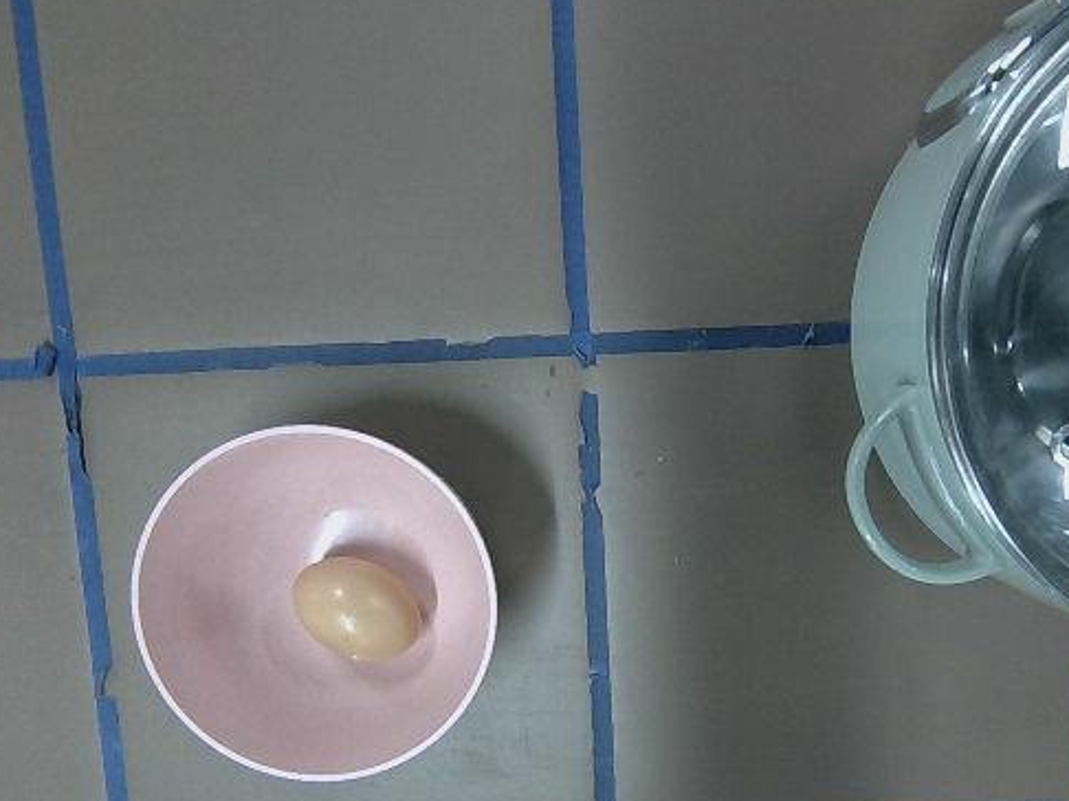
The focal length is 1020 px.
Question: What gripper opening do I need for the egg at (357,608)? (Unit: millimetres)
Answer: Roughly 56mm.

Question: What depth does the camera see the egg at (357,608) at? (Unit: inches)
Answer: The egg at (357,608) sits about 17.6in away.

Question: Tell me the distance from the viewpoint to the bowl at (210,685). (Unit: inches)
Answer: That's 17.4in.

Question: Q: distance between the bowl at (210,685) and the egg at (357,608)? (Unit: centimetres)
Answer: About 7.1cm, straight-line.

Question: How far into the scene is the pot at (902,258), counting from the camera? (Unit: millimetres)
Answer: Approximately 376mm.

